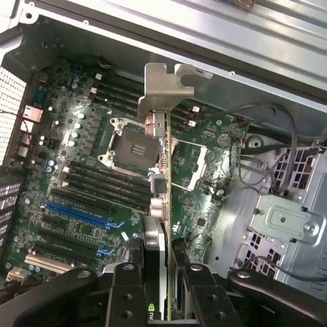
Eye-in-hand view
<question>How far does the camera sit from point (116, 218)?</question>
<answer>38.5 centimeters.</answer>
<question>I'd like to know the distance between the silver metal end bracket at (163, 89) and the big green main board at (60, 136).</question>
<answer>28.4 centimeters.</answer>
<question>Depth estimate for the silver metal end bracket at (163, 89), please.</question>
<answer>13.1 centimeters.</answer>
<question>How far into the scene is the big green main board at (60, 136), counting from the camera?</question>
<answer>37.4 centimeters.</answer>
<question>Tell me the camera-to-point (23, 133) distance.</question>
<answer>35.3 centimeters.</answer>
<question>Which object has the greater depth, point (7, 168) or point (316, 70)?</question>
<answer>Point (316, 70).</answer>
